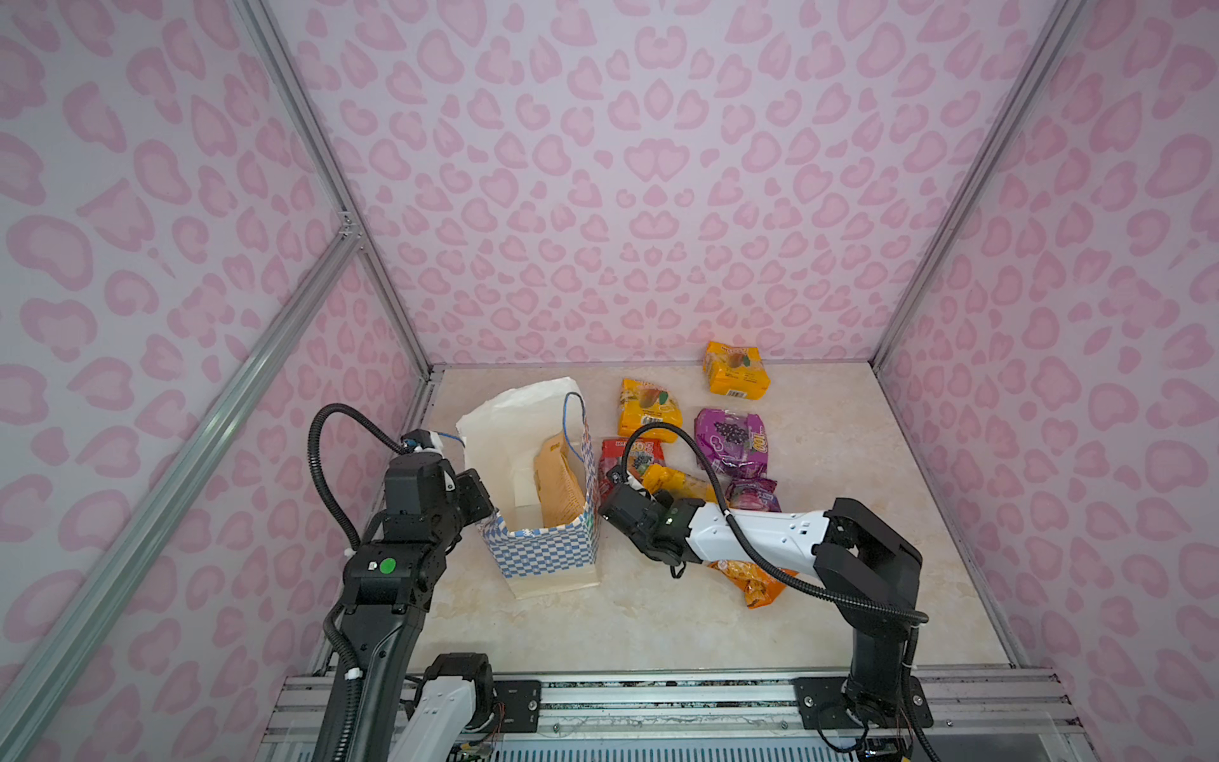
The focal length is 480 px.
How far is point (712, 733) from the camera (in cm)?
72.7
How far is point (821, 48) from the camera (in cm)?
76.2
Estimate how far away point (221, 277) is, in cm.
66.4
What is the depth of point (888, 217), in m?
0.969
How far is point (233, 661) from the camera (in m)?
0.677
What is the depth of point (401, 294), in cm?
108.9
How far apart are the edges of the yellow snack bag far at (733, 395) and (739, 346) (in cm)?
14.2
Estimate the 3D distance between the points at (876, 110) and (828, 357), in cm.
59.4
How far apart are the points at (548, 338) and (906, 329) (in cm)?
87.8
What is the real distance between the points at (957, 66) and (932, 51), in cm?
5.3
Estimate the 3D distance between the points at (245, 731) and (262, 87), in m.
0.965
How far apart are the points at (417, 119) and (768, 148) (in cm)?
62.6
